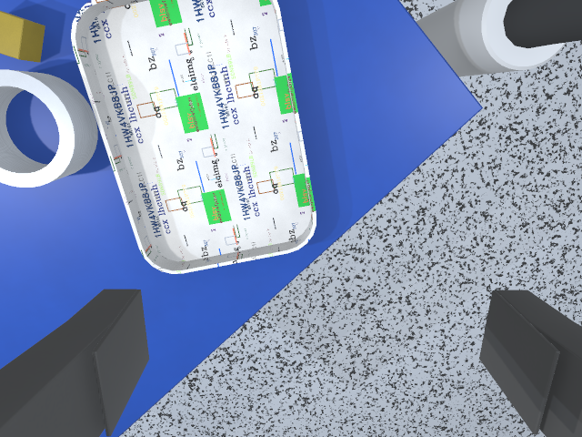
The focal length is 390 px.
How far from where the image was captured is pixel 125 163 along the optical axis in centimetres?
40.4

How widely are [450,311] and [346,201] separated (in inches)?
42.97

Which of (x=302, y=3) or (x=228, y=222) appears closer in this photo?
(x=302, y=3)

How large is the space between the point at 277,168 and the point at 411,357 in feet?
3.965

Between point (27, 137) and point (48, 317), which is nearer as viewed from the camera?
point (27, 137)

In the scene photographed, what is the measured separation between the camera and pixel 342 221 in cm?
43.5

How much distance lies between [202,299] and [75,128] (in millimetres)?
223

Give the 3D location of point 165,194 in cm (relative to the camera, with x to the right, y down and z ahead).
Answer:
(-13.4, -2.6, 41.5)

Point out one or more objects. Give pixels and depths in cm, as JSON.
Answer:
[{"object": "tray", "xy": [198, 127], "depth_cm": 39.6}, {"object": "cube", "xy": [21, 37], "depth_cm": 33.8}]

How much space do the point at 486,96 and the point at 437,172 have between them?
253mm

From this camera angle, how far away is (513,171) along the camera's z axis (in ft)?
3.952

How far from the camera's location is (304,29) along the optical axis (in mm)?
375

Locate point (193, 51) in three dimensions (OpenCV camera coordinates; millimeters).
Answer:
(-94, -160, 375)

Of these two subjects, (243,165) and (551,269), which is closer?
(243,165)

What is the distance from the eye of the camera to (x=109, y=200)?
41.8cm

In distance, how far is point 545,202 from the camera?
4.065ft

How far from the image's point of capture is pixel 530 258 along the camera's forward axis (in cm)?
129.5

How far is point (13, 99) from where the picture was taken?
384 millimetres
